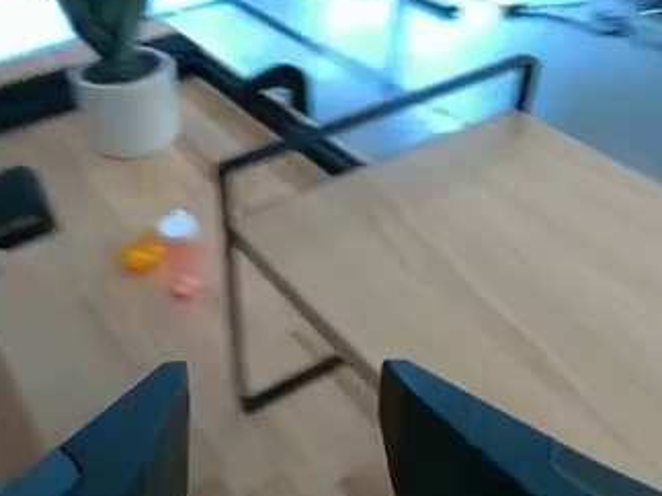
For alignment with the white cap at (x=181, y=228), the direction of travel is left.
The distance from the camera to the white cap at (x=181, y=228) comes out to 0.47 meters.
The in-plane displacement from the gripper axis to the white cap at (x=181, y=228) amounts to 0.05 meters to the left and 0.08 meters down.
